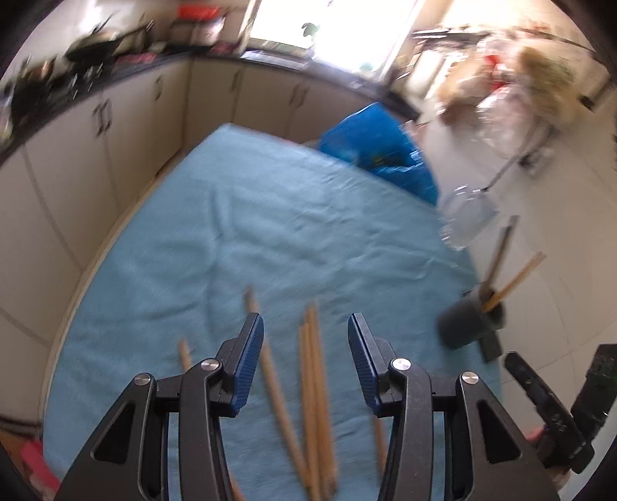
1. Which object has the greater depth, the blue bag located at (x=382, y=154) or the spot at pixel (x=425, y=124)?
the spot at pixel (x=425, y=124)
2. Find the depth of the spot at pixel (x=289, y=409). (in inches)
about 8.2 inches
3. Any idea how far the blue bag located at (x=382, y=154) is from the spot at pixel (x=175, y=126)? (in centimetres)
about 129.8 centimetres
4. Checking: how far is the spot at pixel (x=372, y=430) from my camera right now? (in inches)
about 8.4 inches
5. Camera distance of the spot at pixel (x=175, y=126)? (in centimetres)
about 119.5 centimetres
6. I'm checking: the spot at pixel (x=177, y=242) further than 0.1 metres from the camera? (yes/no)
yes
